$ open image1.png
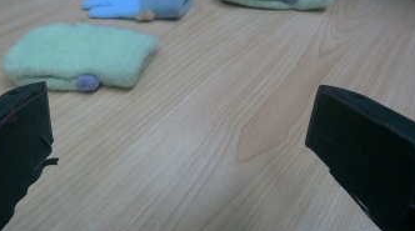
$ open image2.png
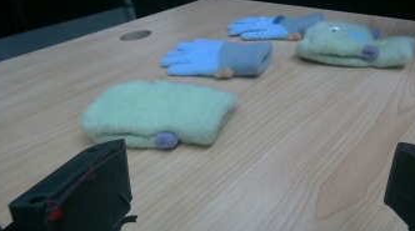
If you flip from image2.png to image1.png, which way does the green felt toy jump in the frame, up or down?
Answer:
up
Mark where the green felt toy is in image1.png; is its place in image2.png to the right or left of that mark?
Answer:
right
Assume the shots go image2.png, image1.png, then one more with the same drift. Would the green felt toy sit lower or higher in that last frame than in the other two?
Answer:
higher
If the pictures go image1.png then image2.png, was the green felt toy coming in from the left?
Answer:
yes
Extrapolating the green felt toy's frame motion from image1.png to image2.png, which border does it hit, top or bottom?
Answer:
bottom
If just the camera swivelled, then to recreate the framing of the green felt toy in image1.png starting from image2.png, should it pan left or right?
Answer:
right
